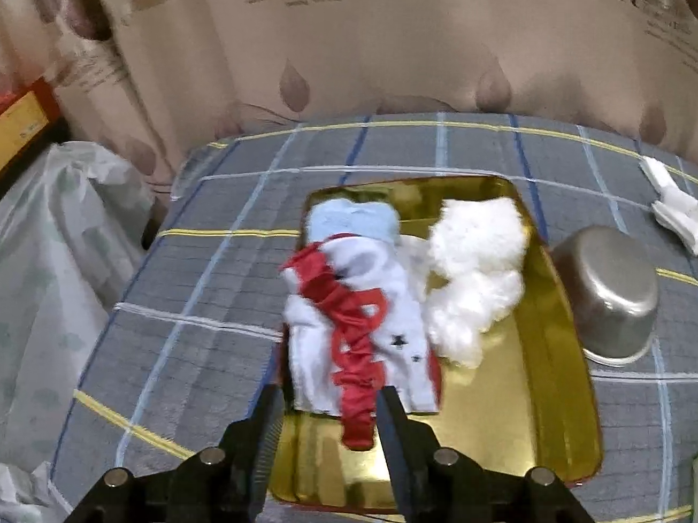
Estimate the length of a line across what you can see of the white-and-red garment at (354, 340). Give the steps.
True span ≈ 7.8 cm
Edge pixels: (290, 362), (421, 319)
Span in pixels = √((421 - 290)² + (362 - 319)²) = 138 px
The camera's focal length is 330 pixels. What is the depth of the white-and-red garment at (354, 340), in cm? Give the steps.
Distance from the camera = focal length · true span / span in pixels = 330 · 7.8 / 138 = 18.7 cm
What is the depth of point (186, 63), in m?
0.361
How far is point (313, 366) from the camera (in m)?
0.183
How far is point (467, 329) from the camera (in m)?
0.182
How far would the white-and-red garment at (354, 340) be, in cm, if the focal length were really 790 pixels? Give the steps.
Distance from the camera = focal length · true span / span in pixels = 790 · 7.8 / 138 = 44.7 cm
